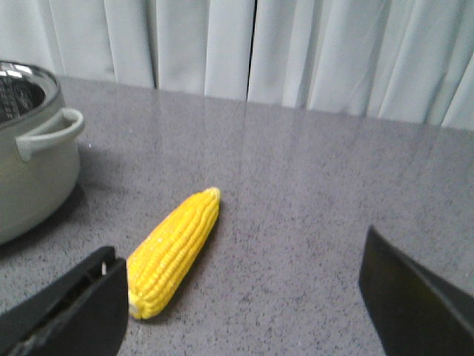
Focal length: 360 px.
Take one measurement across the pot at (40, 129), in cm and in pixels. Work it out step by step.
True size ≈ 17.9 cm
Edge pixels: (42, 68), (42, 220)
Apparent size = 220 - 68 = 152 px
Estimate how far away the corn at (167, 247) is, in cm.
33.9
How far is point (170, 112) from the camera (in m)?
0.685
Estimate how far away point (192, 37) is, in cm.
72.0
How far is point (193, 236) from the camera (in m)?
0.358
